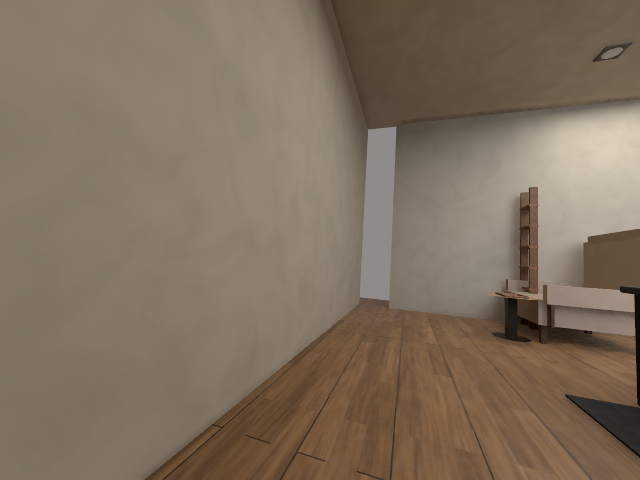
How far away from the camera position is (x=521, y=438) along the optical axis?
4.262ft

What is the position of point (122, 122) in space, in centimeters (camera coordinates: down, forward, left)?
(-37.3, 82.1, 62.7)

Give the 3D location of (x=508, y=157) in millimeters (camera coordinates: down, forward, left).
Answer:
(-1429, 4480, -3266)

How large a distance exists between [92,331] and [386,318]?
3.715m

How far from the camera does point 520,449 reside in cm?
121.8

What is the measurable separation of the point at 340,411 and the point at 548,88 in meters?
5.271

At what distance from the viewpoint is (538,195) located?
4.292 m

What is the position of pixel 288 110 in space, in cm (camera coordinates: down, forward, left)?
(-96.0, 191.8, 23.4)

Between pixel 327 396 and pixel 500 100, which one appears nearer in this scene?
pixel 327 396

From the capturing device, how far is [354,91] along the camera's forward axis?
405.1cm

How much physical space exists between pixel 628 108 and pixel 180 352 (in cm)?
663.0

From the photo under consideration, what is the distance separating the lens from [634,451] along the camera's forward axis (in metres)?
1.234

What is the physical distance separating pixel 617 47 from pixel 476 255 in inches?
120.48

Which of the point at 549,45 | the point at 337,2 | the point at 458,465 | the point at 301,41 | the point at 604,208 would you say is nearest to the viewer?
the point at 458,465

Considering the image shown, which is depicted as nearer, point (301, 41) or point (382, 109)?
point (301, 41)

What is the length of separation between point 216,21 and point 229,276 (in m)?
1.207

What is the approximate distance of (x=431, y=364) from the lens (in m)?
2.205

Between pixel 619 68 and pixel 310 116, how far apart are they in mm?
4395

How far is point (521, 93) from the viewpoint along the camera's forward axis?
13.304 ft

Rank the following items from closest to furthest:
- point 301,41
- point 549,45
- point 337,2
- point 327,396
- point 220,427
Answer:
point 220,427
point 327,396
point 301,41
point 337,2
point 549,45

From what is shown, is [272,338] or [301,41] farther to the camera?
[301,41]

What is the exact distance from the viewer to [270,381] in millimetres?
1727

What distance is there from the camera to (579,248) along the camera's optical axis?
4059mm
